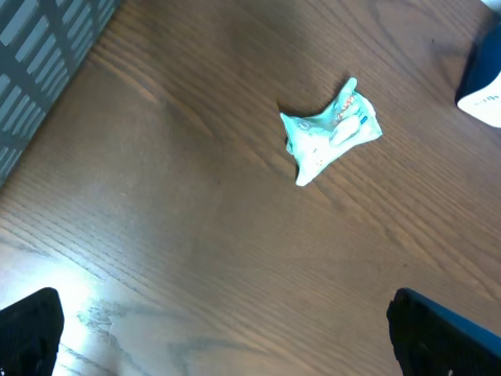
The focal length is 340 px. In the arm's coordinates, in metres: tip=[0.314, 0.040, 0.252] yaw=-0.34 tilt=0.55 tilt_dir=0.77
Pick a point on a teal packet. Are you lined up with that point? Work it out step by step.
Teal packet: at (326, 134)
Where the gripper would land: (153, 228)
Error right in the image: about 0.177 m
Error up in the image: about 0.102 m
Image right, in the arm's axes = (cos(yaw), sin(yaw)) = (cos(-0.34), sin(-0.34)) = (0.943, -0.333)
Image up, in the arm's axes = (-sin(yaw), cos(yaw)) = (0.333, 0.943)
Move = error right * image right + error up * image up = 0.177 * (0.943, -0.333) + 0.102 * (0.333, 0.943) = (0.201, 0.037) m
Goal = tip + move = (0.314, 0.040) + (0.201, 0.037) = (0.515, 0.077) m
Length of the move = sqrt(0.201^2 + 0.037^2) = 0.204 m
Lined up (within 0.02 m)? 0.204 >= 0.02, so no
